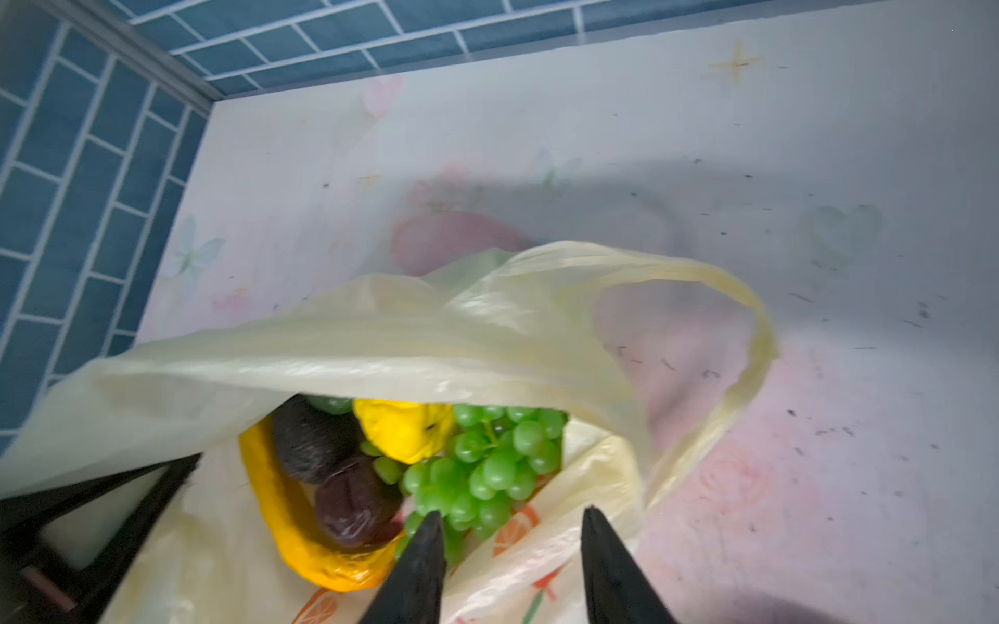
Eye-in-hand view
### Is the gripper going to be short of the grapes at pixel (487, 464) even after moving 0.05 m in the direction it points?
A: No
B: Yes
B

### For alignment with the grapes at pixel (487, 464), what lateral step should the arm take?
left by 0.010 m

